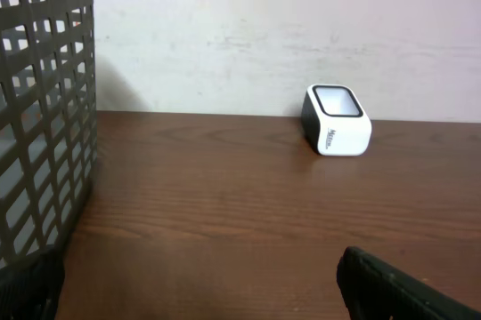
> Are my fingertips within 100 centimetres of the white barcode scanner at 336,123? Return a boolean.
true
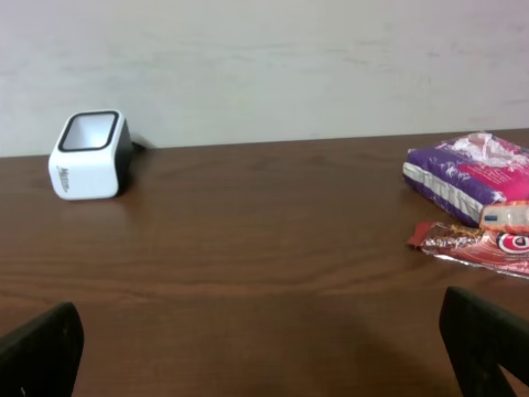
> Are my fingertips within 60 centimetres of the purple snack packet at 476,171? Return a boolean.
true
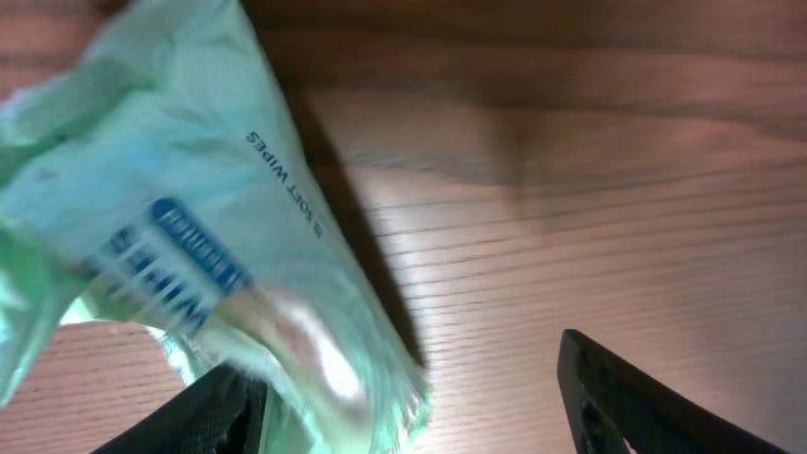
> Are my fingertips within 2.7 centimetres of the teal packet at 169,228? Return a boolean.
false
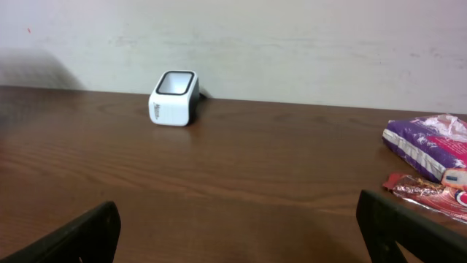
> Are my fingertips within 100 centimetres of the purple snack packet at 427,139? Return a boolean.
true
